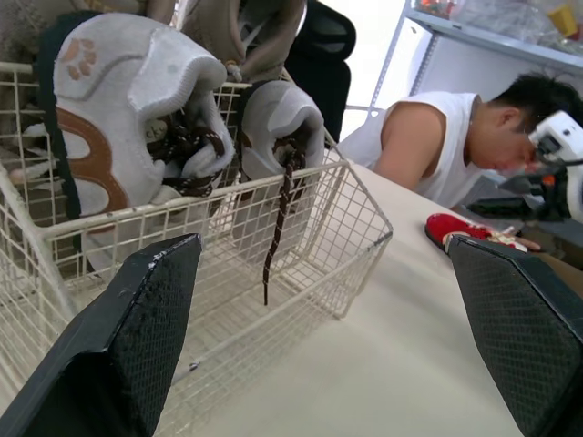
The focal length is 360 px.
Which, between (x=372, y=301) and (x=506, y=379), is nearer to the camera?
(x=506, y=379)

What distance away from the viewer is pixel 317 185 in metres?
0.301

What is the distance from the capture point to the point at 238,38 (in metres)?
0.240

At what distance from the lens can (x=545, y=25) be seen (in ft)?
3.913

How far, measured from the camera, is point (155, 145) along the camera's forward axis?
17.2cm

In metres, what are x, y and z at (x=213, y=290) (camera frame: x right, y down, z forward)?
(-0.075, 0.068, 0.336)

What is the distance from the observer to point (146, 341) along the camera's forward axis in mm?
66

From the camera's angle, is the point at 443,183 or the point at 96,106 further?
the point at 443,183

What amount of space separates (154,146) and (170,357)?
12.3 centimetres

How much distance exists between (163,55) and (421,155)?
80.6 centimetres

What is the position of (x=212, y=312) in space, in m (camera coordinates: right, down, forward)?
(-0.071, 0.083, 0.315)

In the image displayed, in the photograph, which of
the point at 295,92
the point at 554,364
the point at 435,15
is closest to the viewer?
the point at 554,364

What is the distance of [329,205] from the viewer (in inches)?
13.38

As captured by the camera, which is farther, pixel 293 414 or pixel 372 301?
pixel 372 301

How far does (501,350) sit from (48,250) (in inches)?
5.67

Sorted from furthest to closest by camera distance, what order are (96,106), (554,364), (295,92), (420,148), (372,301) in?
(420,148) > (372,301) > (295,92) > (96,106) > (554,364)

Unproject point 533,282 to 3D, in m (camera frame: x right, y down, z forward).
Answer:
(0.045, 0.012, 0.067)

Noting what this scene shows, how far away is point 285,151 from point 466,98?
34.07 inches

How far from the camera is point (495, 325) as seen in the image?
0.260 feet

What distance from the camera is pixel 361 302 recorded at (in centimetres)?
39.3

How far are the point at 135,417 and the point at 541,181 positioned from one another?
1.372 ft

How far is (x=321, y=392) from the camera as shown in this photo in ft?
0.916

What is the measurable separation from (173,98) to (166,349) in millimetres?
100
